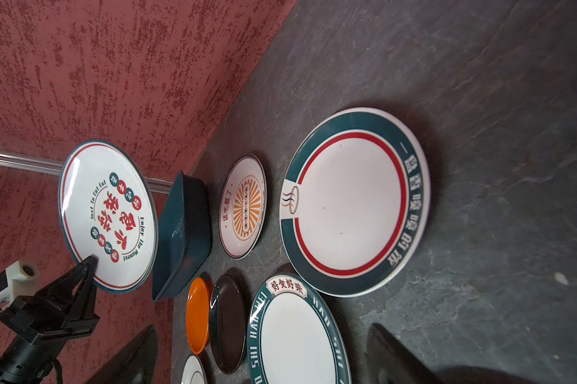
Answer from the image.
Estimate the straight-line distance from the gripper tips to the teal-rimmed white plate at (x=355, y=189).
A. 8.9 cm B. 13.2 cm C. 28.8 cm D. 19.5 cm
D
